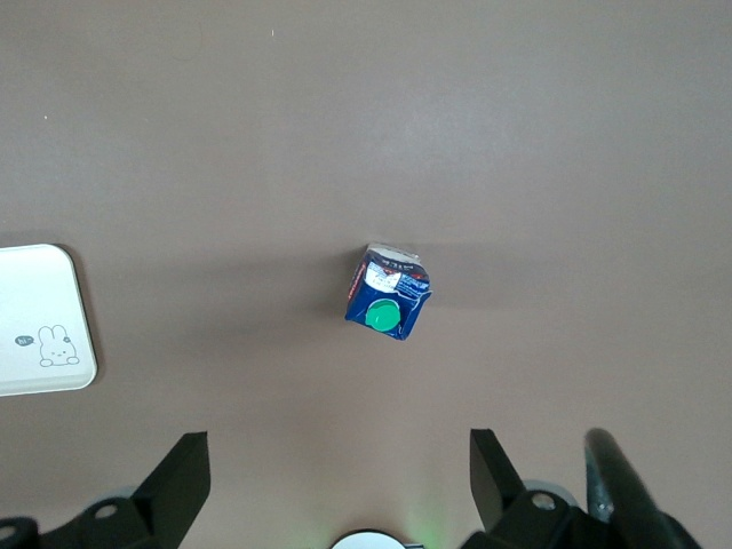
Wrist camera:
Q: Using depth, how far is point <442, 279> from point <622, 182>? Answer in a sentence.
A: The 3D distance between point <442, 279> and point <622, 182> comes to 275 millimeters.
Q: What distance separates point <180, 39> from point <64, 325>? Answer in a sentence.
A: The direct distance between point <180, 39> and point <64, 325> works out to 432 millimeters.
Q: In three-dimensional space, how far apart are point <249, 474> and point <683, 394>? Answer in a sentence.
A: The real-world distance between point <249, 474> and point <683, 394> is approximately 671 millimeters.
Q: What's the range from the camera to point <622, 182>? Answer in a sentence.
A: The depth of point <622, 182> is 592 millimeters.
